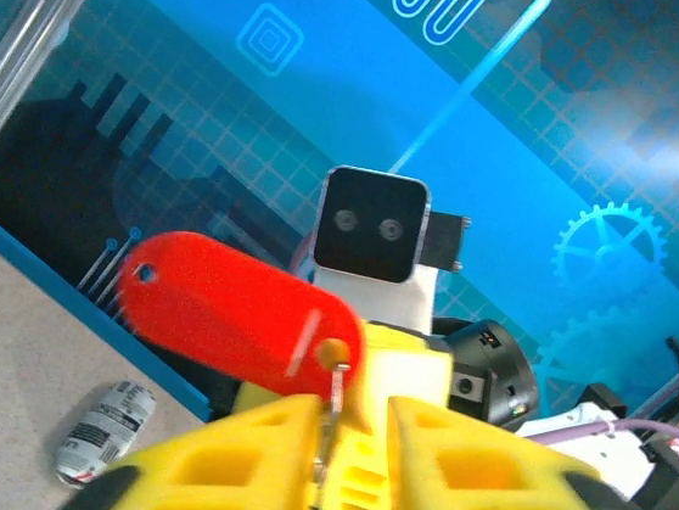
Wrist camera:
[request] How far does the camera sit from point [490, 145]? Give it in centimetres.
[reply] 63.9 cm
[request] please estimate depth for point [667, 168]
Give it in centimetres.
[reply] 62.5 cm
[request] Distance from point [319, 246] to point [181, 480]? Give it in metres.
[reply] 0.127 m
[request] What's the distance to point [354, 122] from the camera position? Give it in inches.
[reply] 25.5 in
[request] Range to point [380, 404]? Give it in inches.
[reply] 3.9 in
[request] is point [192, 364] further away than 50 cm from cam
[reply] yes
